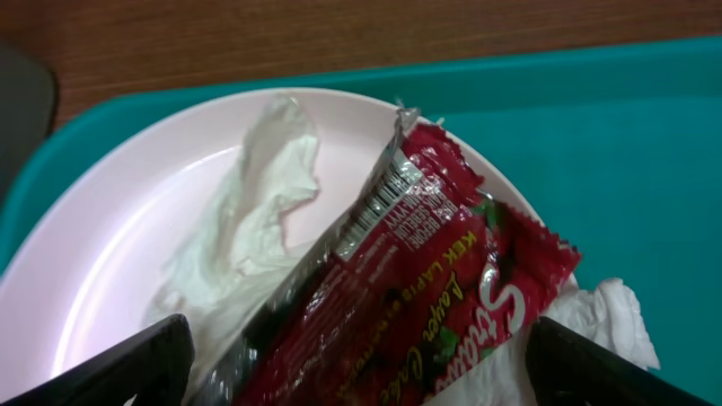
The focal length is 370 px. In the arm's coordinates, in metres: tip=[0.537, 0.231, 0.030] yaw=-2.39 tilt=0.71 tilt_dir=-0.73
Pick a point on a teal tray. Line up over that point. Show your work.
Teal tray: pixel (592, 122)
Where the gripper would land: (364, 328)
Gap right in the image ≈ 0.087 m
Gap up in the image ≈ 0.074 m
Image right, in the arm's axes = (cos(yaw), sin(yaw)) = (cos(-2.39), sin(-2.39)) = (-0.731, -0.683)
Image up, in the arm's axes = (-sin(yaw), cos(yaw)) = (0.683, -0.731)
Move = gap right × image right + gap up × image up = 0.087 × (-0.731, -0.683) + 0.074 × (0.683, -0.731) = (-0.013, -0.114) m
Goal = tip + move = (0.537, 0.231) + (-0.013, -0.114) = (0.524, 0.117) m
Length of the move = √((-0.013)² + (-0.114)²) = 0.115 m
Lined up before moving (within 0.02 m)? 0.115 ≥ 0.02, so no
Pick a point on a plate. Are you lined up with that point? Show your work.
Plate: pixel (81, 282)
Where the gripper would land: (364, 328)
Gap right in the image ≈ -0.100 m
Gap up in the image ≈ 0.015 m
Image right, in the arm's axes = (cos(yaw), sin(yaw)) = (cos(-2.39), sin(-2.39)) = (-0.731, -0.683)
Image up, in the arm's axes = (-sin(yaw), cos(yaw)) = (0.683, -0.731)
Move = gap right × image right + gap up × image up = -0.100 × (-0.731, -0.683) + 0.015 × (0.683, -0.731) = (0.083, 0.057) m
Goal = tip + move = (0.537, 0.231) + (0.083, 0.057) = (0.620, 0.288) m
Length of the move = √(0.083² + 0.057²) = 0.101 m
Lined up (within 0.02 m)? 0.101 ≥ 0.02, so no
